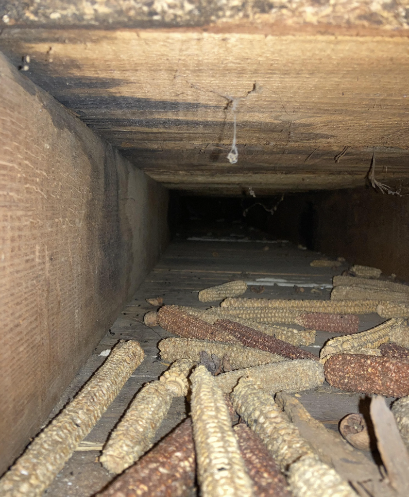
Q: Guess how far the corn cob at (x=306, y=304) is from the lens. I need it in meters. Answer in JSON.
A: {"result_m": 0.485}
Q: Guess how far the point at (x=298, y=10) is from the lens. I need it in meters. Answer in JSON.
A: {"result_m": 0.208}
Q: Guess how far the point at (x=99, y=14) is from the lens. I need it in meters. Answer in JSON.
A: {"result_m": 0.211}
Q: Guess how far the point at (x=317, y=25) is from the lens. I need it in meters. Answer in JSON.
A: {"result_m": 0.211}
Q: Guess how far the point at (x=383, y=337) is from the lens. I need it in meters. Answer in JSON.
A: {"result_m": 0.393}
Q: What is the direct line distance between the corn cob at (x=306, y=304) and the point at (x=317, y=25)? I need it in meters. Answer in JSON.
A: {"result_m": 0.335}
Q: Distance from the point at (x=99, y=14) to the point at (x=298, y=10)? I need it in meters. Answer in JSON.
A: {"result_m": 0.102}
